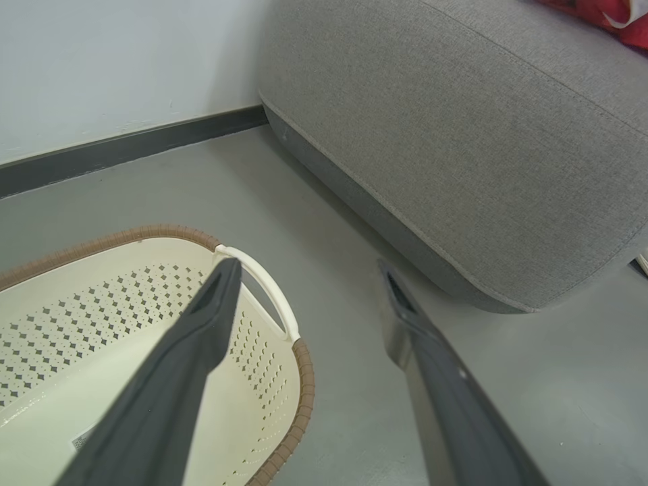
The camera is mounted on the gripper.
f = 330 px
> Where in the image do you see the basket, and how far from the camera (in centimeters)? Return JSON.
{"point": [73, 325], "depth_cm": 29}
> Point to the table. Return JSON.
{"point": null}
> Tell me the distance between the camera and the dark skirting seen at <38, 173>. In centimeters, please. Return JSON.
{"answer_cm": 43}
